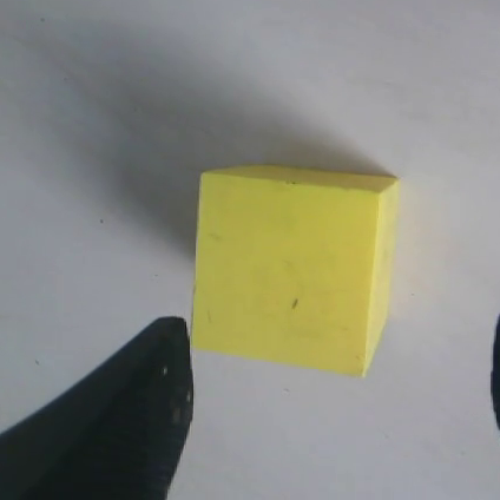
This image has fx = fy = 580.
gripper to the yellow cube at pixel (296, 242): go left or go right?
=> left
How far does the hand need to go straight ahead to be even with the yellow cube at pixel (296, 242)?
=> 6.7 cm
